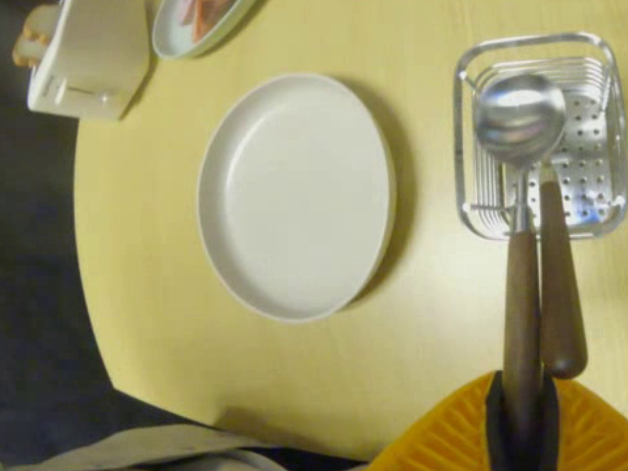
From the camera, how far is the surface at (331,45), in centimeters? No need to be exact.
35

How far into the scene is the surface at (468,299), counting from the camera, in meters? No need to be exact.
0.28

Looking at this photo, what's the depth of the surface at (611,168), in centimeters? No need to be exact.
21

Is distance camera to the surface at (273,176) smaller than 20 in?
Yes

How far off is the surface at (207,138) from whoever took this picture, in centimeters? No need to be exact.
45

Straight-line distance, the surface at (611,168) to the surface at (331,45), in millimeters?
265

